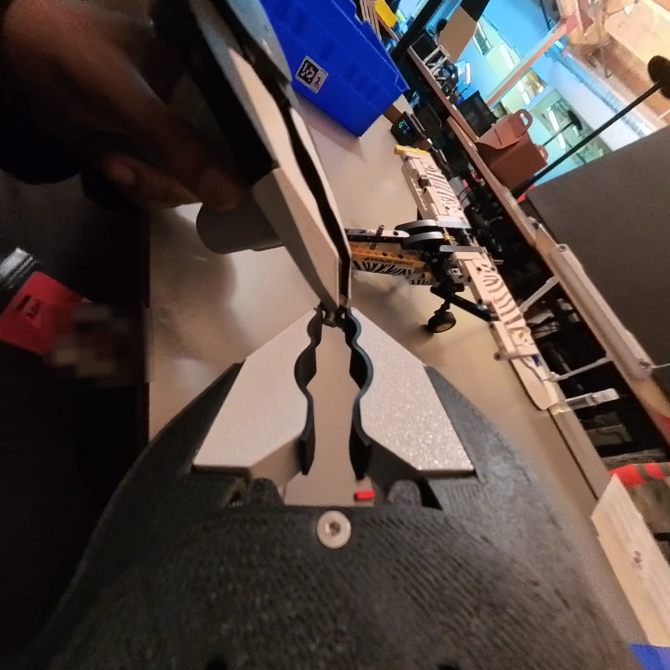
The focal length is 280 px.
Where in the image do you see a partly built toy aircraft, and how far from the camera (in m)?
(435,253), 0.263 m

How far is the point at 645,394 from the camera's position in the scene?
35.6 cm

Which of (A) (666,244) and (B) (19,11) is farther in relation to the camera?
(A) (666,244)

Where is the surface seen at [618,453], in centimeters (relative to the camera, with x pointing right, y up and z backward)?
(155.4, -64.8, -153.8)

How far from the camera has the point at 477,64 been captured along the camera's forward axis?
4.986 metres

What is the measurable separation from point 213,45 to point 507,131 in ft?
8.337

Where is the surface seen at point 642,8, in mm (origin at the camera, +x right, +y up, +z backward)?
(4380, 4653, -4002)

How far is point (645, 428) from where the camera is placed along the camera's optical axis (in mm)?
1309

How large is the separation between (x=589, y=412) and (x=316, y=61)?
222.7 centimetres

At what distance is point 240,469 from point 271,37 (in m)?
0.195

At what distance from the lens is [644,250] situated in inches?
15.41

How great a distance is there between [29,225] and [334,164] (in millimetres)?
344

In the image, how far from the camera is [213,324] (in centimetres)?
16.4

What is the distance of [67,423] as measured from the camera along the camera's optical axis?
11.7 centimetres

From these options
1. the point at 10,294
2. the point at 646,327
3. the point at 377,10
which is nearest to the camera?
the point at 10,294

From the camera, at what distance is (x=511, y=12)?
4.787m

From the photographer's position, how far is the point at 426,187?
0.303 m

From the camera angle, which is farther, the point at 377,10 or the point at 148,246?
the point at 377,10
